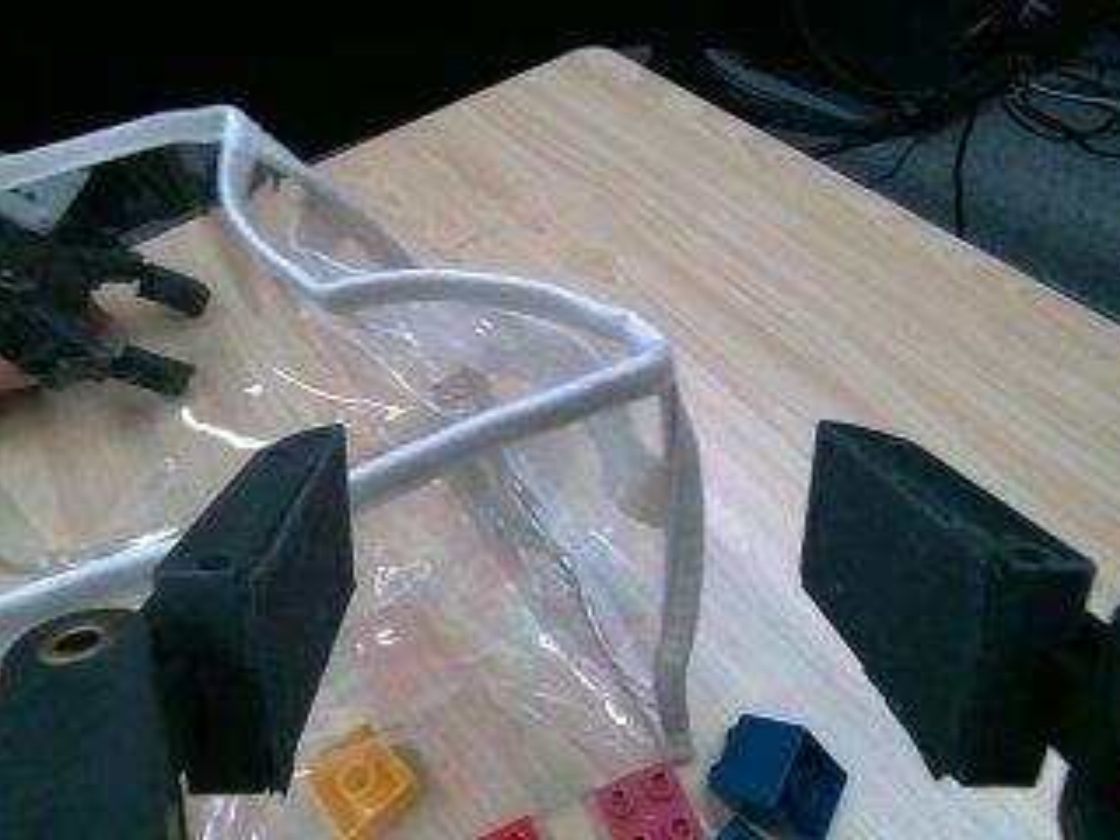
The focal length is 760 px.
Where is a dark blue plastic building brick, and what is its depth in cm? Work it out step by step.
Pixel: (775, 775)
Opposite edges: (725, 748), (835, 803)
Span in pixels = sqrt((835 - 725)^2 + (803 - 748)^2) = 123 px
Real span ≈ 4.2 cm
Depth = focal length * real span / span in pixels = 760 * 4.2 / 123 = 26.0 cm
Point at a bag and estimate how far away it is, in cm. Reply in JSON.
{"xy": [484, 344], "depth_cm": 24.5}
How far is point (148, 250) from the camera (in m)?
0.534
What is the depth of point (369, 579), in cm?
35.5
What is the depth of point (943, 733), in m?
0.074
